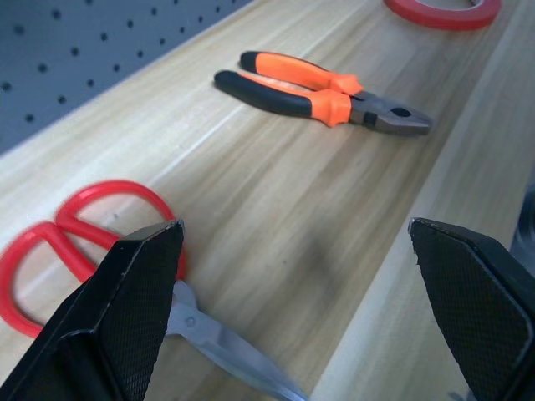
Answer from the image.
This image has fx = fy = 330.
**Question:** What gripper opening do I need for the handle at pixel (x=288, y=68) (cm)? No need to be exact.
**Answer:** 2 cm or so.

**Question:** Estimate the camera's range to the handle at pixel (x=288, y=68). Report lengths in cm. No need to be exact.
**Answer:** About 26 cm.

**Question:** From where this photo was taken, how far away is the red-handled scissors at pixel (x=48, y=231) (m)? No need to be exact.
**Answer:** That's 0.18 m.

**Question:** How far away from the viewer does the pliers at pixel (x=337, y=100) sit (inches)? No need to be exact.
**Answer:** Around 9 in.

